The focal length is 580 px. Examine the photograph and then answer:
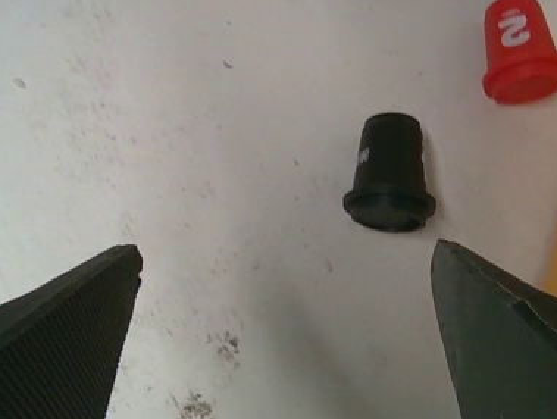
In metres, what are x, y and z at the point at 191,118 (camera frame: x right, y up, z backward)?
(-0.036, 0.038, -0.240)

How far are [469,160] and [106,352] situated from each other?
0.620 ft

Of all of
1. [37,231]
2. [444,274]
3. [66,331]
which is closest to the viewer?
[66,331]

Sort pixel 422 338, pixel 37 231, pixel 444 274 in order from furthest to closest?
1. pixel 422 338
2. pixel 37 231
3. pixel 444 274

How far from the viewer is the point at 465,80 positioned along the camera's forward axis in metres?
0.27

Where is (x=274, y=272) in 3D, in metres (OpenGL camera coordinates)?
(-0.002, -0.026, -0.236)

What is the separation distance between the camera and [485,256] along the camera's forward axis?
0.25m

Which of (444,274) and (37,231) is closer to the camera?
(444,274)

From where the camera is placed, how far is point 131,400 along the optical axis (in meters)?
0.22

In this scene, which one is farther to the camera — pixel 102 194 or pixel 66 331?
pixel 102 194

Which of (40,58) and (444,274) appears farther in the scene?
(40,58)

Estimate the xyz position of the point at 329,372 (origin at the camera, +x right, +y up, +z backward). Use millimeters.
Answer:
(21, -66, -235)

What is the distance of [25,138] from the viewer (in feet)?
0.74

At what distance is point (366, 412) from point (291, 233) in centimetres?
7.8

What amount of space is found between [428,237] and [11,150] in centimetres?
17.5

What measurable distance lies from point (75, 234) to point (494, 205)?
0.18 m

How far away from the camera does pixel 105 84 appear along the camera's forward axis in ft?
0.77

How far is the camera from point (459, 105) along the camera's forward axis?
0.26m

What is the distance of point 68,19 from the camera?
237 millimetres

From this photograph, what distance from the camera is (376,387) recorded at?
237 mm

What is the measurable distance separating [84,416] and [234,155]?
0.14m

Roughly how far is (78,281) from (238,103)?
5.67 inches

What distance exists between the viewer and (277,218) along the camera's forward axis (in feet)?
0.79
